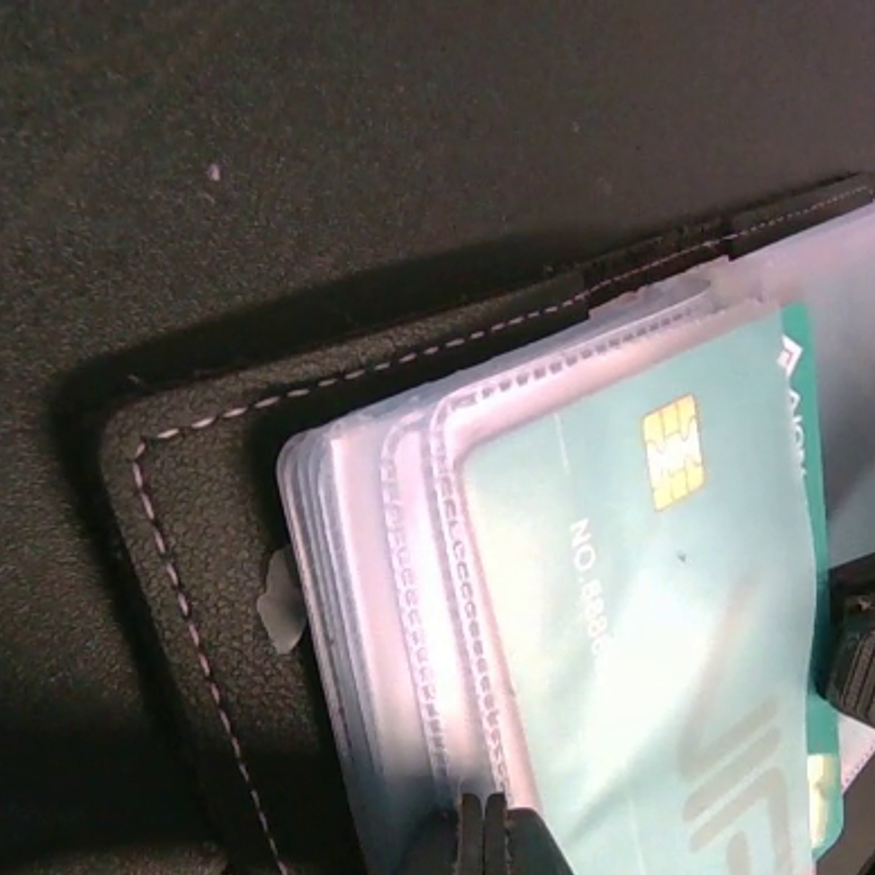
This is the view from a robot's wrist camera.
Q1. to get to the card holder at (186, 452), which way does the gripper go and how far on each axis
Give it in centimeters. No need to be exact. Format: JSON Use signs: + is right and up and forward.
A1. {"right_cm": -3, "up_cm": 4, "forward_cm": 0}

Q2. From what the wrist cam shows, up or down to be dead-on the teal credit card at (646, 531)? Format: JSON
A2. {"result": "up"}

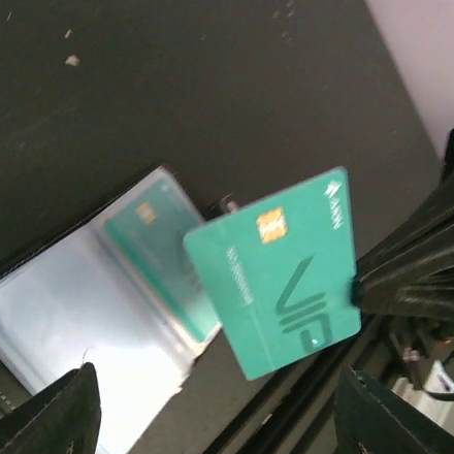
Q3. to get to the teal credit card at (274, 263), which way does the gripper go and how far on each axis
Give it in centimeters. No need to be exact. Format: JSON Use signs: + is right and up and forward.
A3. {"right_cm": 2, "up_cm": 1, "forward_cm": 5}

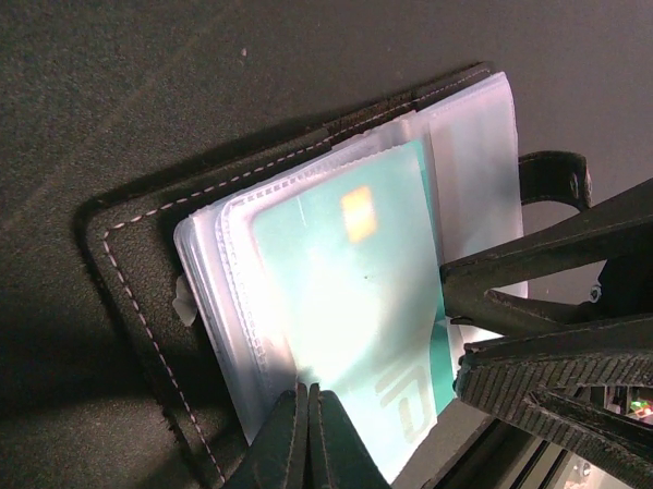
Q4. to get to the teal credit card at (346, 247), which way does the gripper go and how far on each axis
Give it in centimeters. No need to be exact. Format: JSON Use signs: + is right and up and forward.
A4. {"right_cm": 1, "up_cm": 3, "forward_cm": 2}

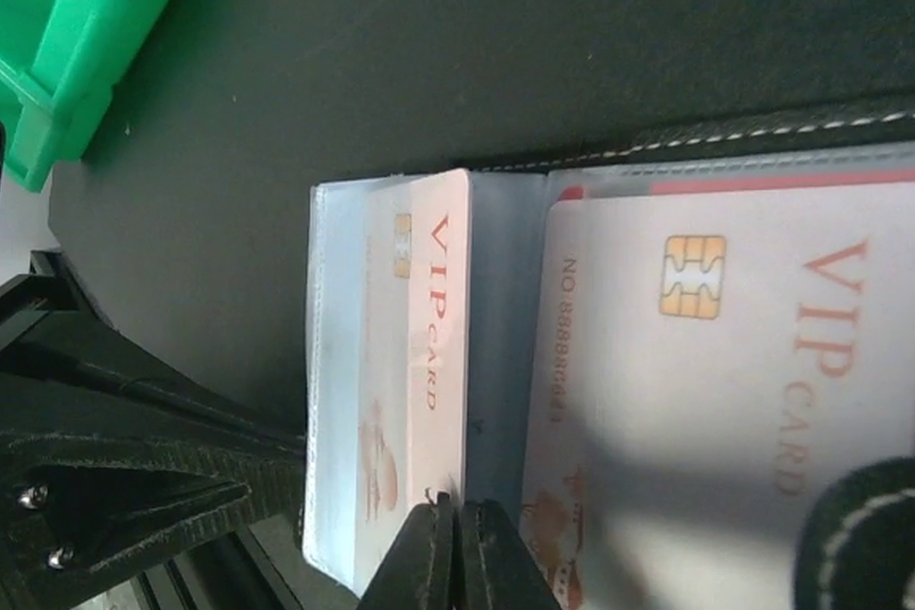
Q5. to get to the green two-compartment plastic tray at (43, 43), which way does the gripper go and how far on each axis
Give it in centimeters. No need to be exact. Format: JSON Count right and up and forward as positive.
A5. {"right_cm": -20, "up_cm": 6, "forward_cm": 26}

